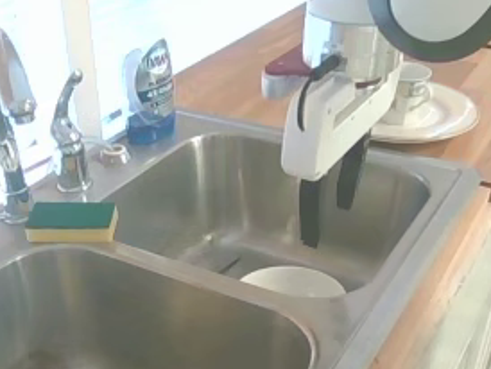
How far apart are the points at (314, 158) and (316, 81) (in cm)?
6.5
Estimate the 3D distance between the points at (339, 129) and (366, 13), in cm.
10.2
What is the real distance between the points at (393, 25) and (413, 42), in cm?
1.8
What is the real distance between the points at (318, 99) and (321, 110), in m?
0.010
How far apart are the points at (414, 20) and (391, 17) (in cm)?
1.8
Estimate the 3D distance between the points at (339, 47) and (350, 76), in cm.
2.7
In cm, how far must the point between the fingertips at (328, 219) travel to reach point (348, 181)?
4.9
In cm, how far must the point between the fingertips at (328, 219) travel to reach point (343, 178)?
5.1
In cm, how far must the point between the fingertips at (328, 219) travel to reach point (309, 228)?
5.1
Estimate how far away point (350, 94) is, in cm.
63.7
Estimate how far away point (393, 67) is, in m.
0.636
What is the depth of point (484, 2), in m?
0.472
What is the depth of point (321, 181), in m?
0.666
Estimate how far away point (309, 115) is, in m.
0.601
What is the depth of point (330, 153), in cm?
63.9
